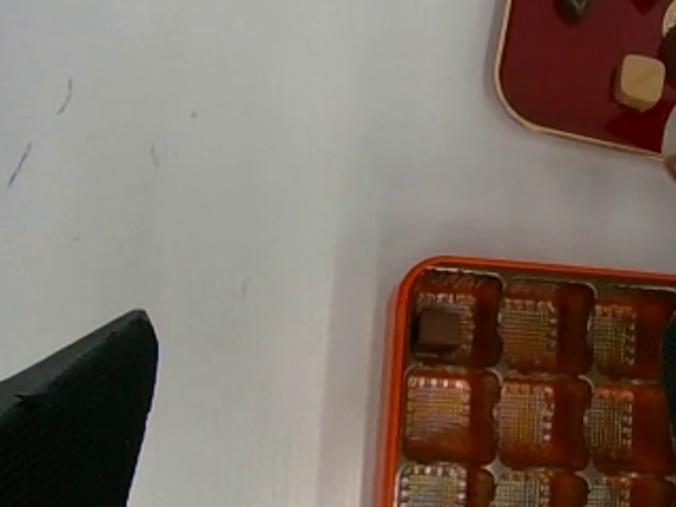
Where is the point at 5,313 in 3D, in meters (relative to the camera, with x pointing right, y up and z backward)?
(-0.157, -0.028, -0.412)

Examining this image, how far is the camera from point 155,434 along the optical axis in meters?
0.405

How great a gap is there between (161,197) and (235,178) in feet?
0.122

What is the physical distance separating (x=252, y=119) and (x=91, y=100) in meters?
0.080

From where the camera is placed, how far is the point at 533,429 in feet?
1.303

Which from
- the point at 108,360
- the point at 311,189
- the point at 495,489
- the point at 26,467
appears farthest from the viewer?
the point at 311,189

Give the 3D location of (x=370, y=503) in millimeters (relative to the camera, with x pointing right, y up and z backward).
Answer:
(16, -121, -402)

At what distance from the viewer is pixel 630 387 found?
39.3 centimetres

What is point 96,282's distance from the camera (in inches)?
16.33

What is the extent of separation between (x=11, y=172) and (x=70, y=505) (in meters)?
0.335

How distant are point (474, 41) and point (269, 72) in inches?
4.33

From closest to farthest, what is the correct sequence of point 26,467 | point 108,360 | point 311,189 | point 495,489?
point 26,467 → point 108,360 → point 495,489 → point 311,189

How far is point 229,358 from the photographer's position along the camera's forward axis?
411 millimetres

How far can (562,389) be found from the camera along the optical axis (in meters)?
0.397

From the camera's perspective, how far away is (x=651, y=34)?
44.1 centimetres

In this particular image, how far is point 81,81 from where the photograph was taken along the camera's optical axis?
42.9 cm

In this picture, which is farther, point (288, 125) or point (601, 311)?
point (288, 125)

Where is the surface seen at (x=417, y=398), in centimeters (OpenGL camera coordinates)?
(3.9, -7.0, -40.4)

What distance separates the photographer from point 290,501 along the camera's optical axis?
15.83 inches

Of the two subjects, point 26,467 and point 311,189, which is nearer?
point 26,467

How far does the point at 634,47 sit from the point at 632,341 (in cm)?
16.4

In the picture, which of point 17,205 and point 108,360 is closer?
point 108,360

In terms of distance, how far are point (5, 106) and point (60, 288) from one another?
0.313 ft
